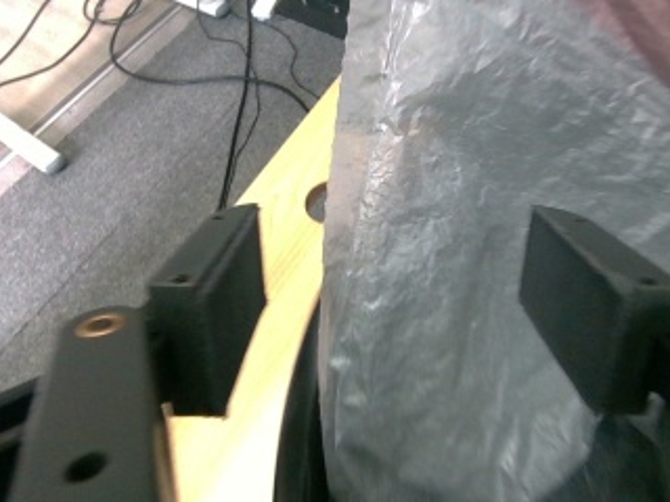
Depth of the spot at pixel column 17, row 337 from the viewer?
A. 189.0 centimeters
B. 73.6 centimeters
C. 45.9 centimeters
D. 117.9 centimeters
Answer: D
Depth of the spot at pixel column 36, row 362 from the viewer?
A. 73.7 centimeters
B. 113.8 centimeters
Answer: B
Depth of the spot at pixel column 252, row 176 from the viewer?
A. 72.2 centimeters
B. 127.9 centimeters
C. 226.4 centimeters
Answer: B
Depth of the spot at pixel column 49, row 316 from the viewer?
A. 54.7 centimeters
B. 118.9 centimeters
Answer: B
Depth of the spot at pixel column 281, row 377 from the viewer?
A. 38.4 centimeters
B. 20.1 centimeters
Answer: A
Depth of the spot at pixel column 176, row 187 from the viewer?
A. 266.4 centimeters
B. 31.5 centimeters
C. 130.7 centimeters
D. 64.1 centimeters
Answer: C
